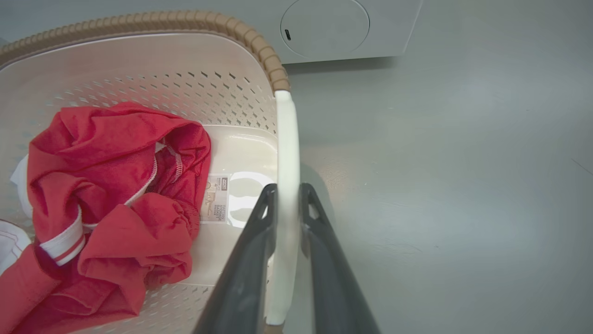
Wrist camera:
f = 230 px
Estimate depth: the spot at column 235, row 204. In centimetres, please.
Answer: 25.4 centimetres
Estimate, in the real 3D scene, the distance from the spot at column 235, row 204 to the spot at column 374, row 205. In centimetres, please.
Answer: 14.7 centimetres
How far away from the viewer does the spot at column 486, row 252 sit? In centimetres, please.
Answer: 18.8 centimetres
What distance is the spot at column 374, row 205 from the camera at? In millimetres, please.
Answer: 214 millimetres
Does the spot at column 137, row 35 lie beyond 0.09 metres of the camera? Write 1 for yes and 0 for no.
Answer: 1
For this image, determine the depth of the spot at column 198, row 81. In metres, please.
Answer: 0.191 metres
